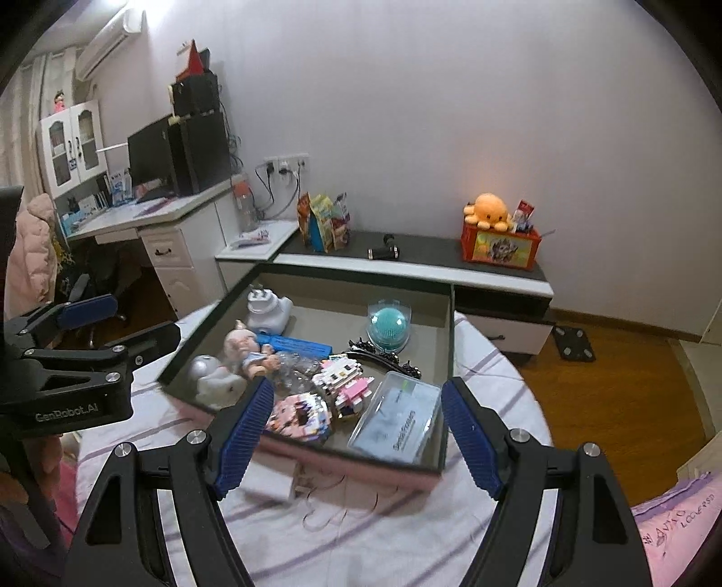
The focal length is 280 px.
what depth is point (246, 215) at
Options: 127.2 centimetres | 79.6 centimetres | 203.4 centimetres
127.2 centimetres

i need the depth for point (150, 164)
Options: 111.5 centimetres | 173.9 centimetres | 271.5 centimetres | 423.7 centimetres
111.5 centimetres

If I'm looking through this camera, how far away is point (221, 481)?
Options: 3.3 centimetres | 10.9 centimetres | 1.8 centimetres | 6.0 centimetres
6.0 centimetres

What's the depth to point (195, 247)?
Options: 25.5 centimetres | 102.6 centimetres | 51.1 centimetres | 206.0 centimetres
102.6 centimetres

what depth is point (362, 147) at
Options: 224.3 centimetres | 108.7 centimetres
108.7 centimetres

Camera distance of point (159, 312)?
Options: 86.0 centimetres | 157.5 centimetres | 25.6 centimetres | 47.0 centimetres
157.5 centimetres

How much distance separates the camera from point (377, 126)?
Options: 463.9 centimetres | 47.0 centimetres | 100.9 centimetres | 216.3 centimetres
100.9 centimetres

